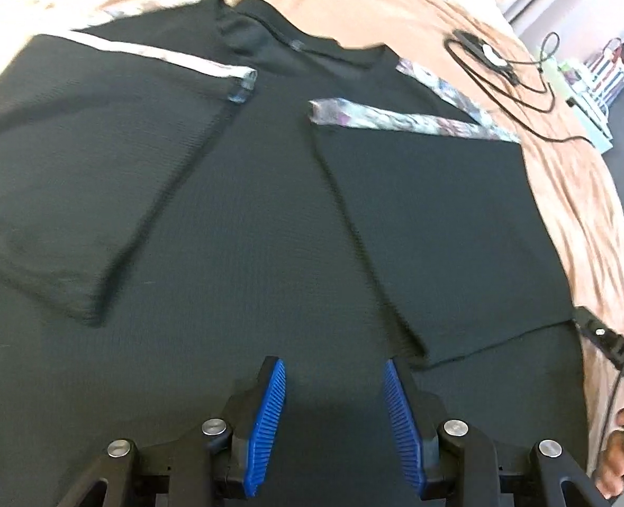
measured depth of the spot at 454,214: 22.2 cm
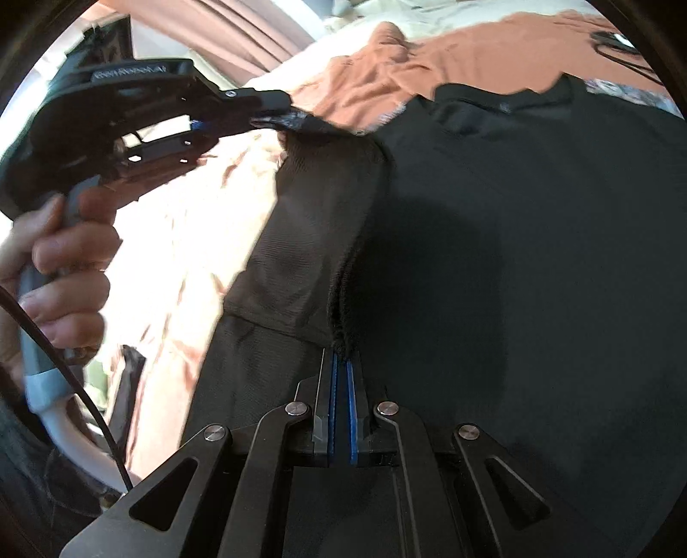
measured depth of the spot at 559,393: 9.5 cm
